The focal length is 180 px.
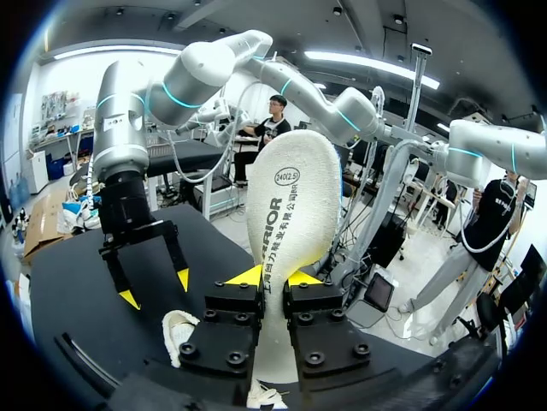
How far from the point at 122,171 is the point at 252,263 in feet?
1.18

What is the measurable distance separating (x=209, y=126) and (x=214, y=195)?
80.3 centimetres

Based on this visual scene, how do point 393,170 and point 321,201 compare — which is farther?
point 393,170

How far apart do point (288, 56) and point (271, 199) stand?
498.1 centimetres

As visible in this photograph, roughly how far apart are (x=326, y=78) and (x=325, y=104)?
4.83 metres

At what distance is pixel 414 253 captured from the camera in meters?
1.98

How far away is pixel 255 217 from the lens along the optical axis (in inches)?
4.55

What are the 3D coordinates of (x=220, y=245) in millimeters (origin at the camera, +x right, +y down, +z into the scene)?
(-150, 119, 467)

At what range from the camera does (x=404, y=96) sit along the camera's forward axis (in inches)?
119.31

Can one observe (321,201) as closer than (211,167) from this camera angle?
Yes

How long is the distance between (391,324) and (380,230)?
0.82m

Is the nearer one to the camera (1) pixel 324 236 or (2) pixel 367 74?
(1) pixel 324 236

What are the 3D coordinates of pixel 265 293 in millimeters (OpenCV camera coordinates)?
(-6, 53, 95)

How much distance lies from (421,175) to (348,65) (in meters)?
2.97

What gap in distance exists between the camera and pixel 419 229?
2.77 metres

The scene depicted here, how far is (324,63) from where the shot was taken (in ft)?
11.02

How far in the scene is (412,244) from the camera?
219.7cm

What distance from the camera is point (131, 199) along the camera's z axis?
178mm

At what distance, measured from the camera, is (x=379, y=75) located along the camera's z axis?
290.8cm

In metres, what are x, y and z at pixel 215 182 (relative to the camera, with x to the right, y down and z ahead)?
(-0.621, -0.195, 1.815)

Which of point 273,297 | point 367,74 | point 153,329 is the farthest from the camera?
point 367,74

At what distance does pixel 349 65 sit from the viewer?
3039 millimetres

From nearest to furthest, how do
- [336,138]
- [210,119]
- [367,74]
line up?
1. [336,138]
2. [210,119]
3. [367,74]
